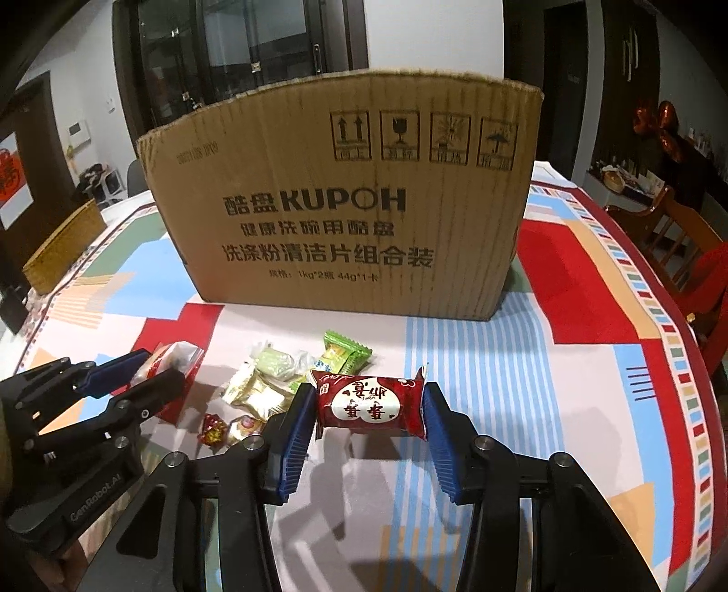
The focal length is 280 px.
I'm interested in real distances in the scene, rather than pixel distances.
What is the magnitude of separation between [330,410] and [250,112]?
0.135 metres

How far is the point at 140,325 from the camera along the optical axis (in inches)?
8.03

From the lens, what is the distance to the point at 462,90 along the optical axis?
80mm

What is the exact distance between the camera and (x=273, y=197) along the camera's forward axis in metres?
0.131

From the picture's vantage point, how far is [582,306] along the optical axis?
0.606 ft

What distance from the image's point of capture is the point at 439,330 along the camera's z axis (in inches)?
7.02

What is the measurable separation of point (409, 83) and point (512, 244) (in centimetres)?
9.4

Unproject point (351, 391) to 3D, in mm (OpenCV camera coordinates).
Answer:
(-7, 30, 106)

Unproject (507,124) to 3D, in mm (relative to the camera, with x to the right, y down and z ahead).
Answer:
(57, -78, 86)

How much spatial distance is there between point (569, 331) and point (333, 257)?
176 mm

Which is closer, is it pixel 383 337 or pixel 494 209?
pixel 494 209

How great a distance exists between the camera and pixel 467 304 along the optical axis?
0.169 meters

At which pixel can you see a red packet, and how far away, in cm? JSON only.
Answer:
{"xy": [371, 403], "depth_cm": 10.2}

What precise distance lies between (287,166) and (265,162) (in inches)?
0.45

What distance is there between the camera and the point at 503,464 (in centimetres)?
6.1

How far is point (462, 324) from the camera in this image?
7.07 inches

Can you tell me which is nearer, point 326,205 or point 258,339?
point 326,205

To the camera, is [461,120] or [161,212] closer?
[461,120]
